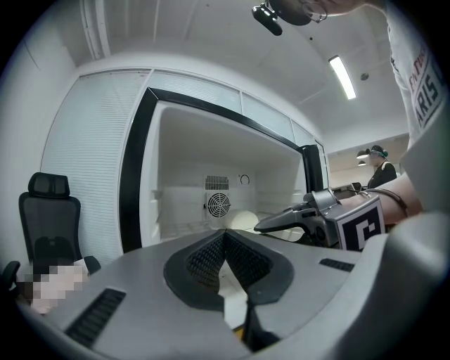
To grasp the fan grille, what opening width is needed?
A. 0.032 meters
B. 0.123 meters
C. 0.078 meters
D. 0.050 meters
C. 0.078 meters

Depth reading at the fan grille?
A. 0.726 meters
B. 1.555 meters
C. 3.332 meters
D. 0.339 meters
D. 0.339 meters

